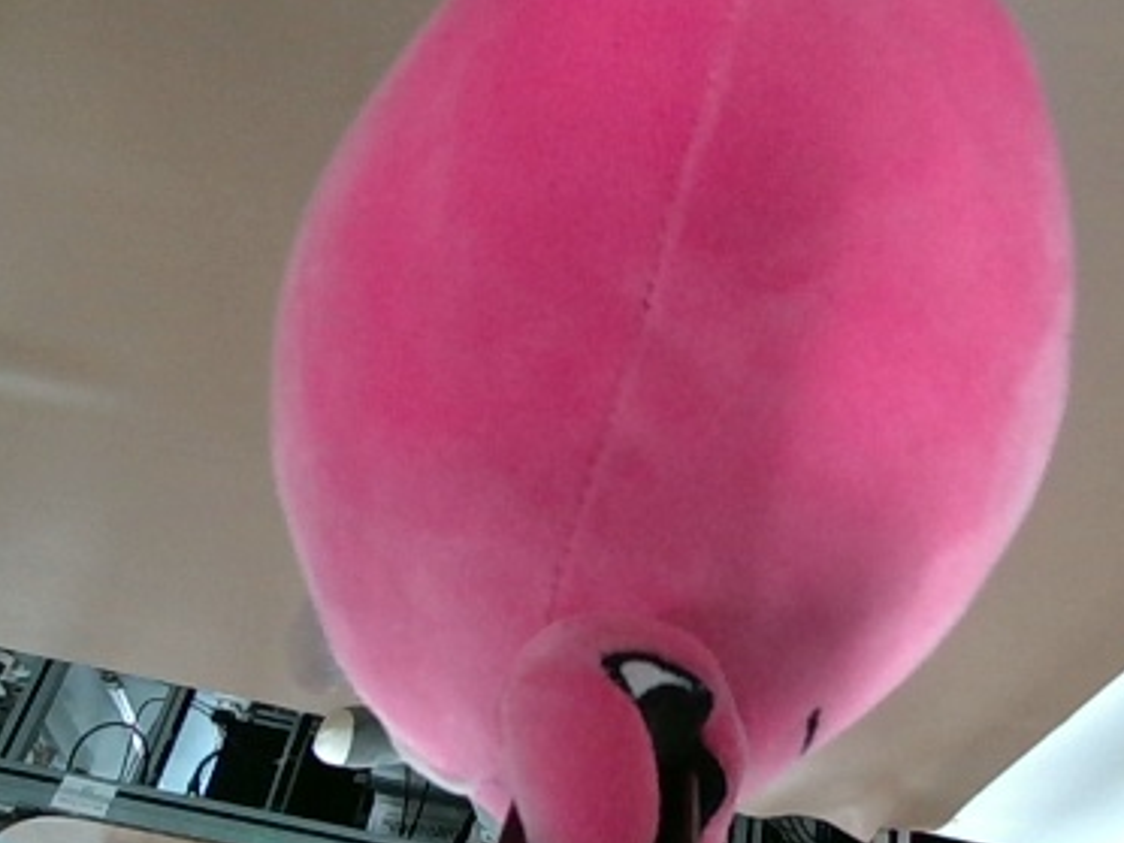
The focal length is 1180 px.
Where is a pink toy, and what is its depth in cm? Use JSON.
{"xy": [675, 342], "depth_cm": 17.1}
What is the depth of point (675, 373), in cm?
17.0
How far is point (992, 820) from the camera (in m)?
1.33
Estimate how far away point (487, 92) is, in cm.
18.4
